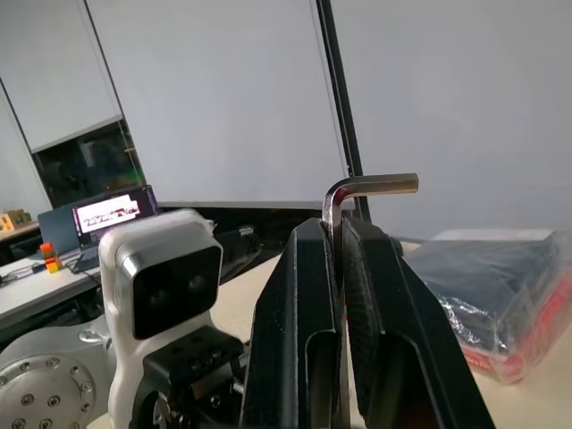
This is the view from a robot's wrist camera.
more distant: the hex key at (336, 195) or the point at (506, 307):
point at (506, 307)
